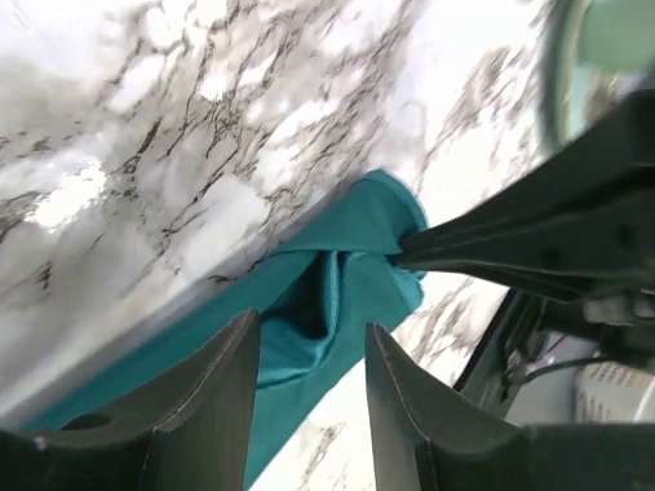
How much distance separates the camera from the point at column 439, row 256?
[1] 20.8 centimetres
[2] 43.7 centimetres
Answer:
1
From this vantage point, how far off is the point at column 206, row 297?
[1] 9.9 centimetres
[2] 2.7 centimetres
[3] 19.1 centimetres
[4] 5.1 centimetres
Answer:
3
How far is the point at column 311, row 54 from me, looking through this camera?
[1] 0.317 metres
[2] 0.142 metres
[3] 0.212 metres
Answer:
3
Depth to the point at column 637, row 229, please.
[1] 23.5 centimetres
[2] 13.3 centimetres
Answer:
2
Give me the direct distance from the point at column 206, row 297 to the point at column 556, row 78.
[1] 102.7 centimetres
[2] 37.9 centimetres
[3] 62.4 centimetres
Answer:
2
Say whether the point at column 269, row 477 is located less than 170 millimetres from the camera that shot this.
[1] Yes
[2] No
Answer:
2
